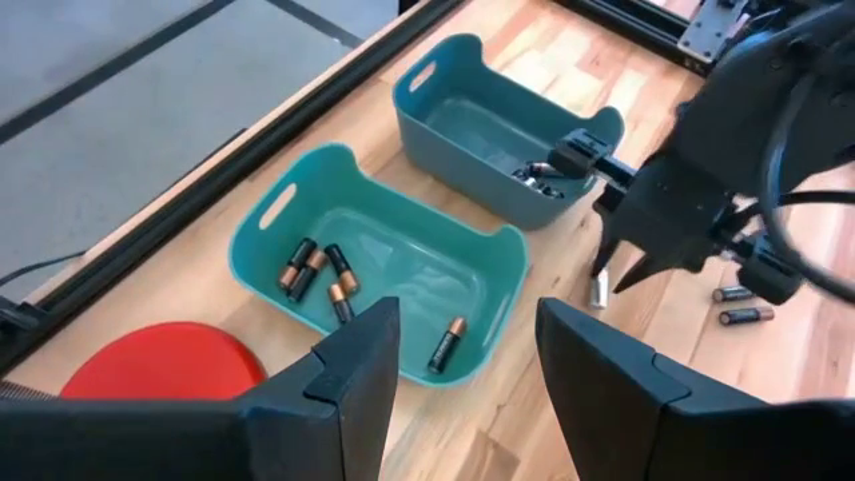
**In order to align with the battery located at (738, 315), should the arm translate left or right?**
Right!

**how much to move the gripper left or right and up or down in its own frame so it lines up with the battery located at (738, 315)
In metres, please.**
To center the battery located at (738, 315) on the tool axis, the gripper moves 0.283 meters to the right and 0.149 meters down.

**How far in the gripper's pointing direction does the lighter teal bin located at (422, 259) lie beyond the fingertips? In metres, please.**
0.281 meters or so.

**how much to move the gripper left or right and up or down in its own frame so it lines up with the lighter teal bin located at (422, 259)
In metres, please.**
Move the gripper 0.019 meters to the left and 0.097 meters down.

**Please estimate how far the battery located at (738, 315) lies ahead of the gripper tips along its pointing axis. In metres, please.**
About 0.267 meters along the axis.

